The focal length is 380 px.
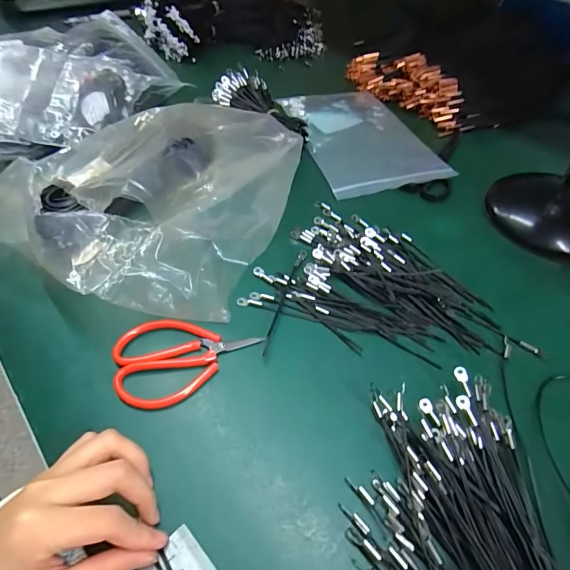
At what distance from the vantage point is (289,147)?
435 mm

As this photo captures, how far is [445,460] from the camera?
0.254 m

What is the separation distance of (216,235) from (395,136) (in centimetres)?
33.8

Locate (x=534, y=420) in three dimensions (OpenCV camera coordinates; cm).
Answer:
(18.9, 10.3, 28.8)

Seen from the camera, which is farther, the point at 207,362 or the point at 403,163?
the point at 403,163

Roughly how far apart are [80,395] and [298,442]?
0.169 meters

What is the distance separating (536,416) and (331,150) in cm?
36.7

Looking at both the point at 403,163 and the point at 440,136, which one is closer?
the point at 403,163

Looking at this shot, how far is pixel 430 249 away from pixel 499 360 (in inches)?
5.24

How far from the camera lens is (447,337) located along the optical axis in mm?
328

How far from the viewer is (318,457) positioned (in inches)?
10.59

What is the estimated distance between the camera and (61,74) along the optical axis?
49.4cm

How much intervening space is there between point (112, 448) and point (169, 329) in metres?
0.110

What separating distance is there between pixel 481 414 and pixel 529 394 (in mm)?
64

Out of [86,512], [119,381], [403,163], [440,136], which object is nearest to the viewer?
[86,512]

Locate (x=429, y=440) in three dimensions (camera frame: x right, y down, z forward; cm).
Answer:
(10.0, 10.7, 26.1)

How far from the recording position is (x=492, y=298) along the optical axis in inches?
14.07

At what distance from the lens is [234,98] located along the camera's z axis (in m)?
0.493

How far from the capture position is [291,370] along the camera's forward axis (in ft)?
1.007

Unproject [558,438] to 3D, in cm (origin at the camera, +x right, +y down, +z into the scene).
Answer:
(20.1, 11.3, 27.9)

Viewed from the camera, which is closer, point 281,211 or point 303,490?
point 303,490

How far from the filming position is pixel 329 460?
0.877ft

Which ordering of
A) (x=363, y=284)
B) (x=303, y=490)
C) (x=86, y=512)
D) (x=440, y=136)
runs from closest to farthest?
(x=86, y=512) → (x=303, y=490) → (x=363, y=284) → (x=440, y=136)
